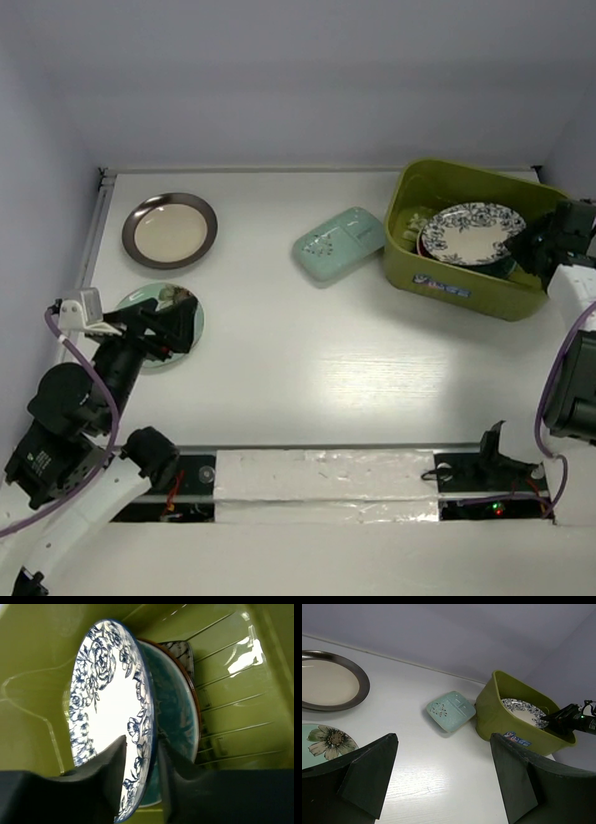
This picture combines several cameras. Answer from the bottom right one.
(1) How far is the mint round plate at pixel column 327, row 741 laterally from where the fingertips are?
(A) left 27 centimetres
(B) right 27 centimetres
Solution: A
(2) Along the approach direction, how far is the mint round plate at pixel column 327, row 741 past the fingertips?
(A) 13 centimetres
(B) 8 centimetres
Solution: A
